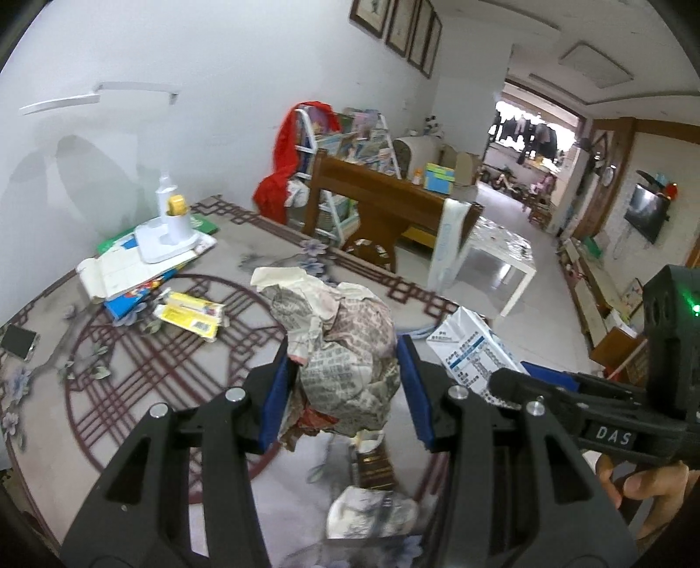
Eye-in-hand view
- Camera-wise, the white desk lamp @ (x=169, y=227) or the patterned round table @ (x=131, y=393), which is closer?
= patterned round table
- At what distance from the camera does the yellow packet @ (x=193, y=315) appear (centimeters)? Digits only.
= 38
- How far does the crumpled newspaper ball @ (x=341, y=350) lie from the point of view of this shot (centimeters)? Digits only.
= 9
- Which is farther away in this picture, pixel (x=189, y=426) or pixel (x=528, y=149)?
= pixel (x=528, y=149)
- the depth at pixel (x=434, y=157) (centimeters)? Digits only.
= 258
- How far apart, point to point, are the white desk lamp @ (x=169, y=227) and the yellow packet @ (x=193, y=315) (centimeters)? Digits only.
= 24
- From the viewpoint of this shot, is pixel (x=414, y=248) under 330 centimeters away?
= yes
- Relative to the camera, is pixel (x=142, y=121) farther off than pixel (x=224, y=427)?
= yes
